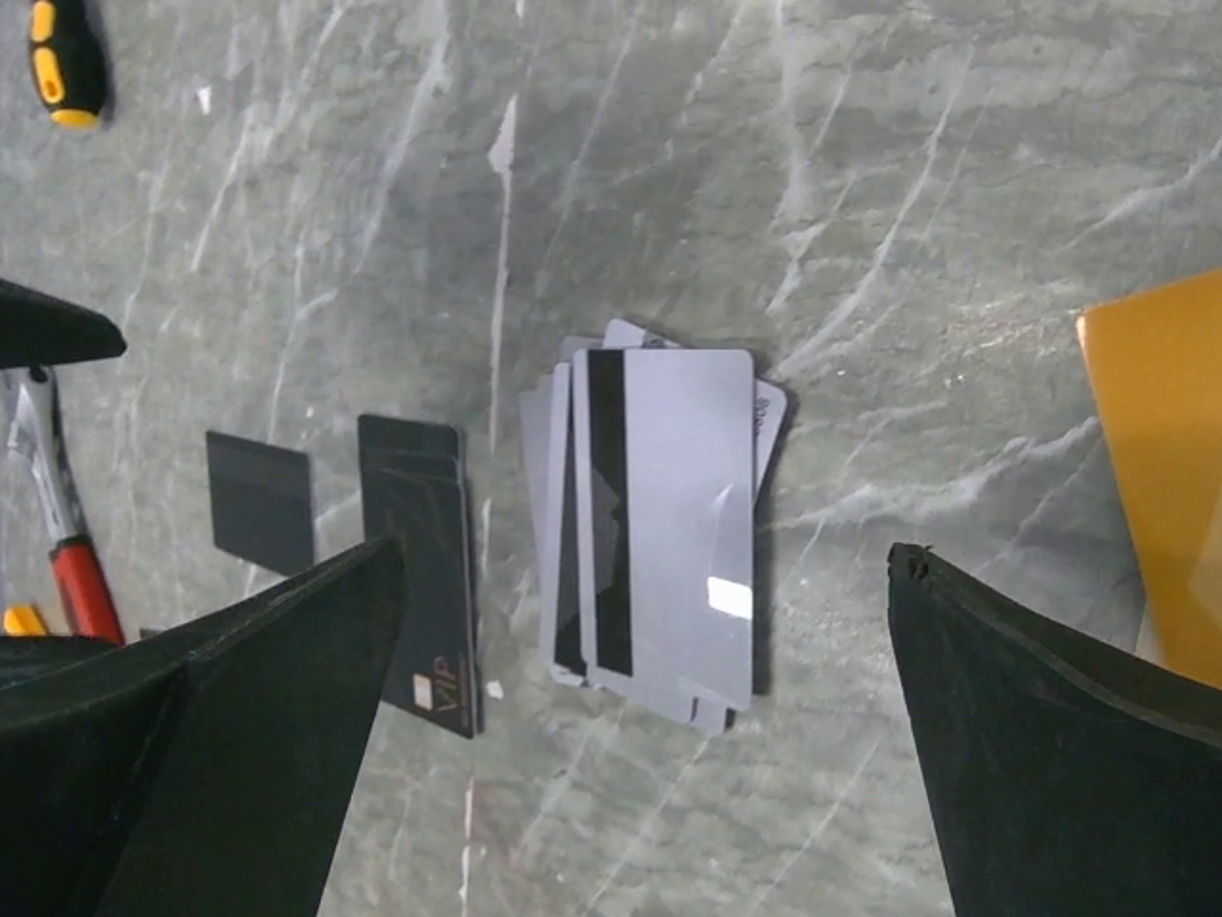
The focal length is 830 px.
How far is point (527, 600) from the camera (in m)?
0.25
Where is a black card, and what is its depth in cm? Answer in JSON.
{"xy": [260, 491], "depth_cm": 33.8}
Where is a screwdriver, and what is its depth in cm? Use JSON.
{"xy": [63, 46], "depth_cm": 36.0}
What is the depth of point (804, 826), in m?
0.20
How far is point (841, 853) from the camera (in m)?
0.19
